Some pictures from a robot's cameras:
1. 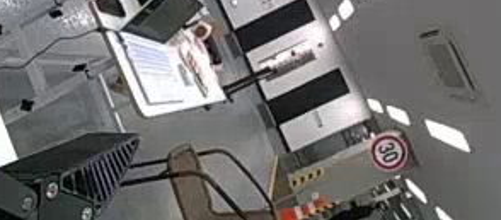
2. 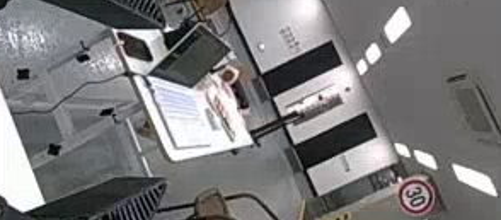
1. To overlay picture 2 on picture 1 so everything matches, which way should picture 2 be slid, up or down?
Up.
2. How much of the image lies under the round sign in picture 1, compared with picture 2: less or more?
More.
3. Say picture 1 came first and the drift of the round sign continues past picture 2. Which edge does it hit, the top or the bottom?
The bottom.
